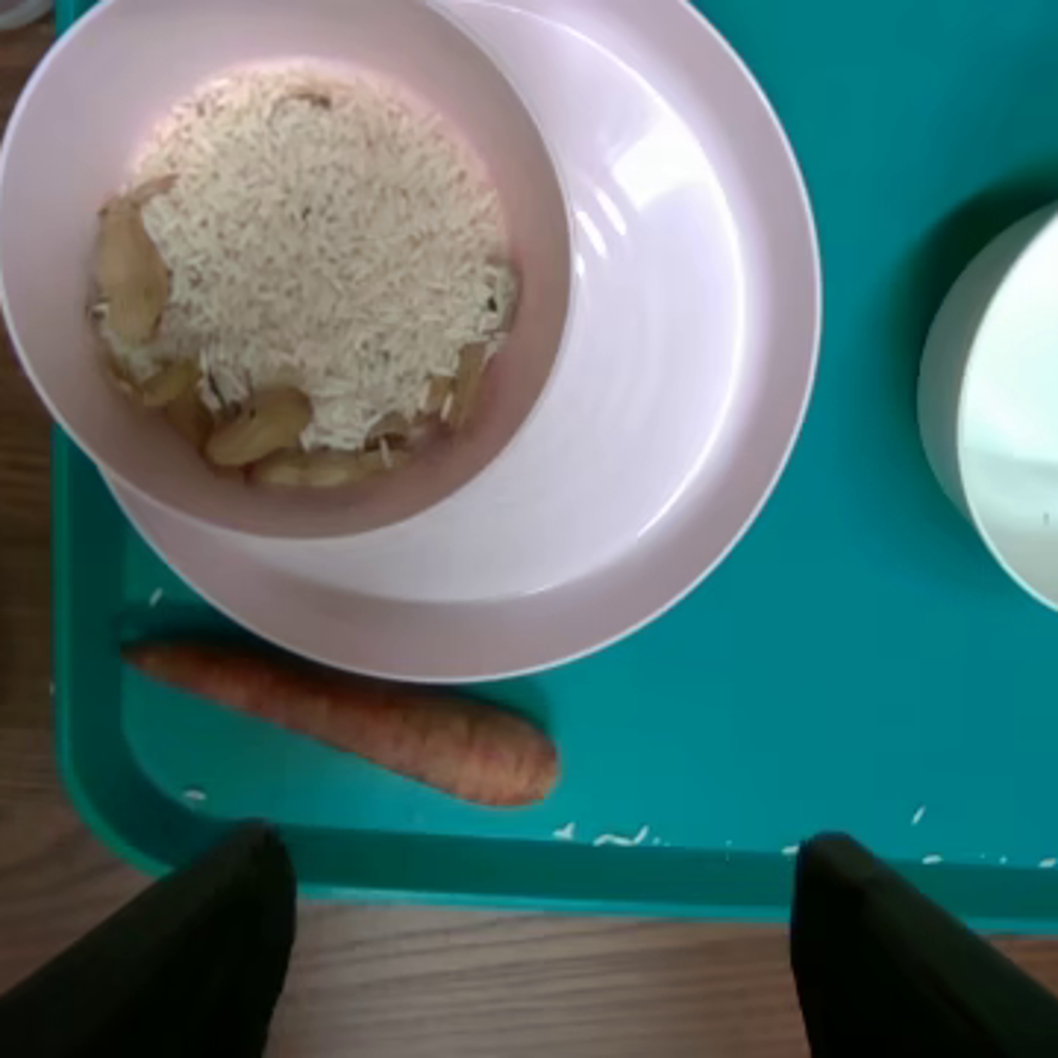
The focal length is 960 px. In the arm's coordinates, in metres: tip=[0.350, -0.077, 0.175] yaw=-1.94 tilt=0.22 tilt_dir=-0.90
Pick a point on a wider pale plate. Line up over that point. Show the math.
Wider pale plate: pixel (501, 586)
Going straight down, the gripper lands at: (470, 488)
Offset right in the picture ≈ 0.009 m
Offset up in the picture ≈ -0.028 m
Picture right, in the arm's axes = (cos(yaw), sin(yaw)) = (cos(-1.94), sin(-1.94)) = (-0.361, -0.933)
Picture up, in the arm's axes = (-sin(yaw), cos(yaw)) = (0.933, -0.361)
Move = offset right · picture right + offset up · picture up = 0.009 · (-0.361, -0.933) + (-0.028) · (0.933, -0.361) = (-0.029, 0.002) m
Target = tip + move = (0.350, -0.077) + (-0.029, 0.002) = (0.321, -0.075) m
Distance to move = √((-0.029)² + 0.002²) = 0.029 m
Lined up to begin with (within 0.02 m)? 0.029 ≥ 0.02, so no
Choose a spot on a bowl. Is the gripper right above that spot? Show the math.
Bowl: pixel (142, 54)
Going straight down, the gripper lands at: (470, 488)
Offset right in the picture ≈ -0.069 m
Offset up in the picture ≈ 0.102 m
Picture right, in the arm's axes = (cos(yaw), sin(yaw)) = (cos(-1.94), sin(-1.94)) = (-0.361, -0.933)
Picture up, in the arm's axes = (-sin(yaw), cos(yaw)) = (0.933, -0.361)
Move = offset right · picture right + offset up · picture up = -0.069 · (-0.361, -0.933) + 0.102 · (0.933, -0.361) = (0.120, 0.028) m
Target = tip + move = (0.350, -0.077) + (0.120, 0.028) = (0.470, -0.049) m
Distance to move = √(0.120² + 0.028²) = 0.123 m
Lined up (within 0.02 m)? 0.123 ≥ 0.02, so no
